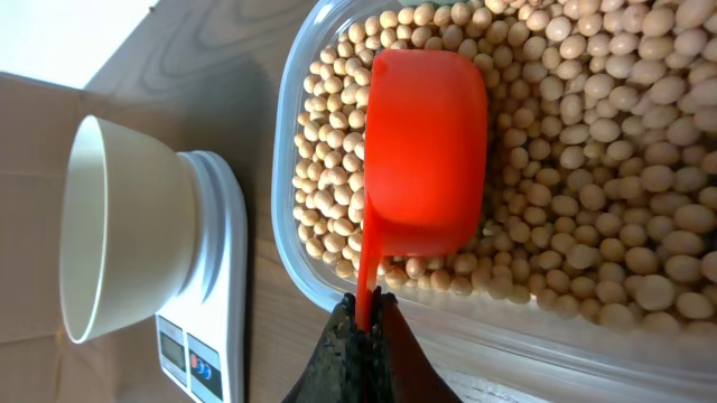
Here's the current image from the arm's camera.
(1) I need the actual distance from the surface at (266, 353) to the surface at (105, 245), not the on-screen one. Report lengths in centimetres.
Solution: about 13.2 centimetres
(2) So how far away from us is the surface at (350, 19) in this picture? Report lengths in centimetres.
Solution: about 13.0 centimetres
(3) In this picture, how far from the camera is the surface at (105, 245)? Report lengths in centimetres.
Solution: about 21.2 centimetres
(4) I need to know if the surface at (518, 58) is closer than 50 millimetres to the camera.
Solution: no
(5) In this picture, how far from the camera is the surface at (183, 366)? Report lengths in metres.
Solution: about 0.333 metres
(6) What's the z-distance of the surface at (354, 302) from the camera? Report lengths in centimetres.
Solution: about 8.5 centimetres
